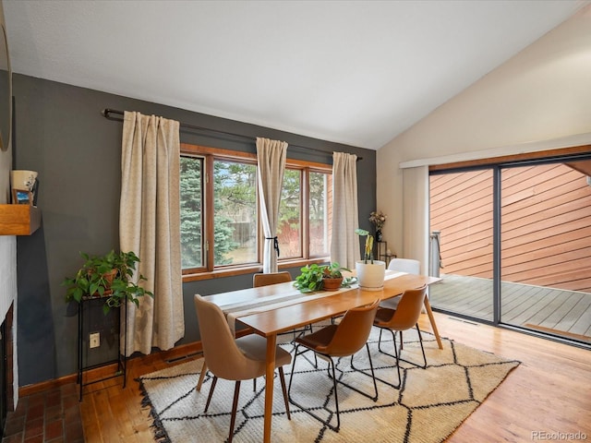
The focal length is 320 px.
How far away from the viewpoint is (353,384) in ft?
8.20

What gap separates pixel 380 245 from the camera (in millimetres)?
4930

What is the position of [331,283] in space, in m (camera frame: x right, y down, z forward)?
(0.30, 0.51, 2.60)

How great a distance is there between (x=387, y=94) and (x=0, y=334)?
3960 mm

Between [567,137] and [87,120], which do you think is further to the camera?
[567,137]

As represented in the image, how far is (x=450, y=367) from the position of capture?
9.09 feet

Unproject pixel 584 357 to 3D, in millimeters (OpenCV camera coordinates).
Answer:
(2712, 1276, 2996)

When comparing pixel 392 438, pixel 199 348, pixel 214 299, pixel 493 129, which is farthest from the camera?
pixel 493 129

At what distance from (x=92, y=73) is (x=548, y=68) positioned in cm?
436

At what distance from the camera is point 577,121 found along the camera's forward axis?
3.20 m

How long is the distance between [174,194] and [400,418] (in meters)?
2.50

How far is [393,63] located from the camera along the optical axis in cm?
323

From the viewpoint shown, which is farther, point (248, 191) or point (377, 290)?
point (248, 191)

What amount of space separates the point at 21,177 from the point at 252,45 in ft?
6.19

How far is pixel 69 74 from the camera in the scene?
94.7 inches

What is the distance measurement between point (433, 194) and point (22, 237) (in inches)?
176

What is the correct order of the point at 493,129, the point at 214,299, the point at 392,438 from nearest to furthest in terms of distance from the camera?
the point at 392,438
the point at 214,299
the point at 493,129

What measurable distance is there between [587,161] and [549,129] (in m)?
0.47

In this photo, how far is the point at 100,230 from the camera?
2.62 m

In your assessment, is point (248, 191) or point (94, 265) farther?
point (248, 191)

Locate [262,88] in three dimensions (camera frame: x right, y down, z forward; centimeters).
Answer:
(-32, -129, 310)

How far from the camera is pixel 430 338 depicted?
3.42m

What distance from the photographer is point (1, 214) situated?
1486mm
